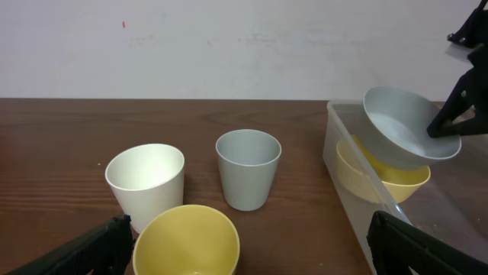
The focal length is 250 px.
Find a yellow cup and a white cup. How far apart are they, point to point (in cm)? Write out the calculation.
Yellow cup: pixel (187, 244), depth ~ 22.7 cm
White cup: pixel (248, 148), depth ~ 32.8 cm
Gap across the image ~ 10.1 cm
Depth gap = 32.8 - 22.7 = 10.1 cm
Total distance = sqrt(gap across the image**2 + depth gap**2) = sqrt(10.1**2 + 10.1**2) = 14.3 cm
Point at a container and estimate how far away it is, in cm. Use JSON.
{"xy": [444, 208], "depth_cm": 32.9}
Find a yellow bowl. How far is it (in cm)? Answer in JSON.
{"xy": [410, 179], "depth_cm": 31.8}
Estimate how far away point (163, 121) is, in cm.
50.6
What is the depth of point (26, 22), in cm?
48.8
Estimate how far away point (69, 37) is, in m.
0.507
